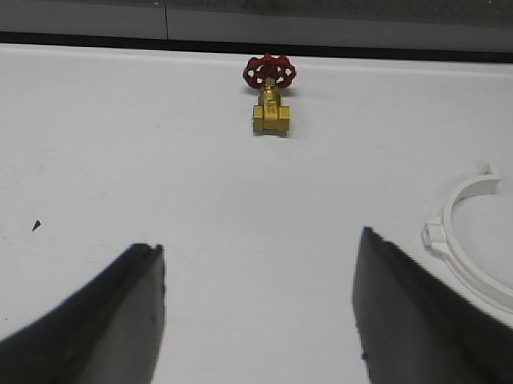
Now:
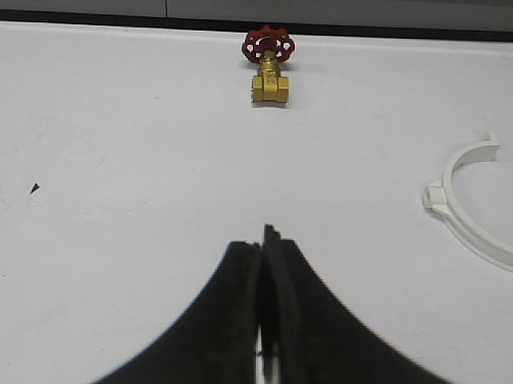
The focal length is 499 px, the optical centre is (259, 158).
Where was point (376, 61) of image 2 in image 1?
[378, 85]
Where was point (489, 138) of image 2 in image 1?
[489, 171]
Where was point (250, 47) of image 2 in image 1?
[251, 73]
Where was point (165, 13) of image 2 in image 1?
[166, 35]
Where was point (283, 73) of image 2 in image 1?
[284, 101]
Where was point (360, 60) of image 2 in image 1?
[362, 84]
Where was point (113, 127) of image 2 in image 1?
[114, 159]
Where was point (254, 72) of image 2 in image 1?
[255, 100]
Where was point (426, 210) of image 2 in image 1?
[426, 247]
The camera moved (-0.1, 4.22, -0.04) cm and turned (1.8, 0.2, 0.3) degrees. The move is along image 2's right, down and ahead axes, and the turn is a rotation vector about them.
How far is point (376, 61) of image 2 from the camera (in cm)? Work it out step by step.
Match in image 1: (378, 85)
Lens distortion: small
Without the rotation = (378, 85) rotated by (-1.8, -0.2, -0.3) degrees = (375, 100)
Parallax in y = 100 - 61 = 39 px
Pixels from centre = 100 - 158 = -58 px
Depth = (focal length * move down - pixels from centre * move ahead) / parallax = (499 * 4.22 - (-58) * (-0.04)) / 39 = (2105.78 - 2.32) / 39 = 2103.46 / 39 = 53.9 cm
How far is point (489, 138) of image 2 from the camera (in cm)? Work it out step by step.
Match in image 1: (489, 171)
Lens distortion: small
Without the rotation = (489, 171) rotated by (-1.8, -0.2, -0.3) degrees = (487, 185)
Parallax in y = 185 - 138 = 47 px
Pixels from centre = 185 - 158 = 27 px
Depth = (focal length * move down - pixels from centre * move ahead) / parallax = (499 * 4.22 - 27 * (-0.04)) / 47 = (2105.78 - (-1.08)) / 47 = 2106.86 / 47 = 44.8 cm
